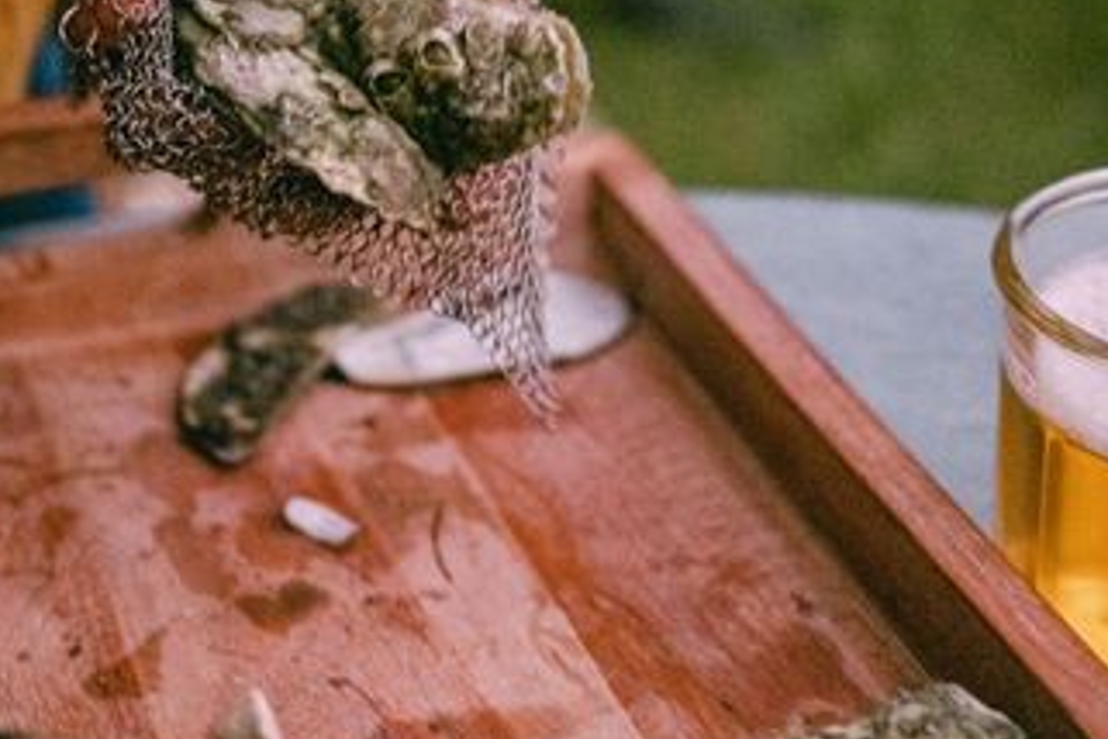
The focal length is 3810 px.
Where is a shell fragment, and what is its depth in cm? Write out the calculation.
Position in the image: (460, 350)
Edges: (333, 364), (629, 309)
Apparent size = √((629 - 333)² + (364 - 309)²) = 301 px
Actual size ≈ 8.2 cm
Distance = focal length · actual size / apparent size = 3810 · 8.2 / 301 = 103.8 cm
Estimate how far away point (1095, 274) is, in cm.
94.2
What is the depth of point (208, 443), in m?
0.99
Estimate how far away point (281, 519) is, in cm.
97.1
